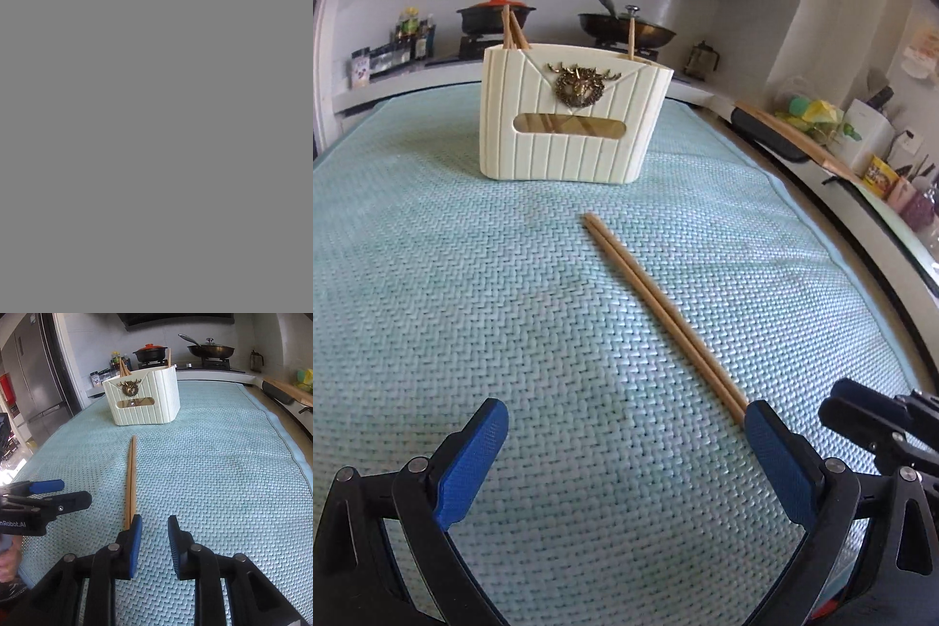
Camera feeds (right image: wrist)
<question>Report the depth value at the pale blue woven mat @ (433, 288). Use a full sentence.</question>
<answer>From the viewpoint of this photo, the pale blue woven mat @ (433, 288) is 15.6 centimeters away.</answer>
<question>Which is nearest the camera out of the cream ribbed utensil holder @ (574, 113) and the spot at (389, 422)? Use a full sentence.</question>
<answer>Of the cream ribbed utensil holder @ (574, 113) and the spot at (389, 422), the one in front from the camera's view is the spot at (389, 422).</answer>
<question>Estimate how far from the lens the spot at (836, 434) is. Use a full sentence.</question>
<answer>The z-distance from the camera to the spot at (836, 434) is 16.0 centimeters.</answer>
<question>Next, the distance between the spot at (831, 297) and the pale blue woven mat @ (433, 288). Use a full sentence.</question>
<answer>The direct distance between the spot at (831, 297) and the pale blue woven mat @ (433, 288) works out to 35.0 centimeters.</answer>
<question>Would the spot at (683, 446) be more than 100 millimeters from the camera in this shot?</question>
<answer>Yes</answer>
